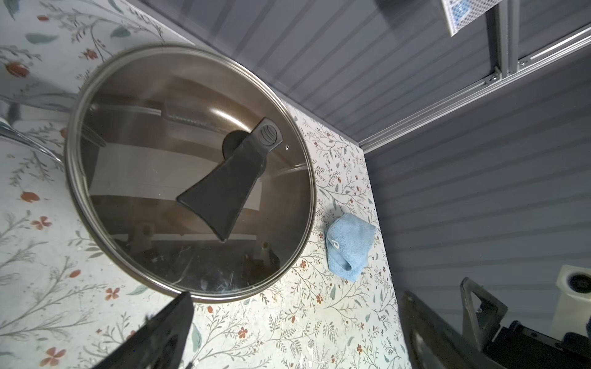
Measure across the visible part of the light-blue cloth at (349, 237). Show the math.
Actual span ≈ 13.5 cm
Edge pixels: (338, 275), (356, 216)
Span in pixels = √((356 − 338)² + (275 − 216)²) = 62 px
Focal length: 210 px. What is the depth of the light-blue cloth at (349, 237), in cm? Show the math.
Distance from the camera = focal length × actual span ÷ span in pixels = 210 × 13.5 ÷ 62 = 45.7 cm
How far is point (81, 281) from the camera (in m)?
0.208
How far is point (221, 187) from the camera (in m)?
0.157
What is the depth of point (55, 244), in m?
0.203
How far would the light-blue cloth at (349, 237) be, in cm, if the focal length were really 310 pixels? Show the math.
Distance from the camera = focal length × actual span ÷ span in pixels = 310 × 13.5 ÷ 62 = 67.5 cm
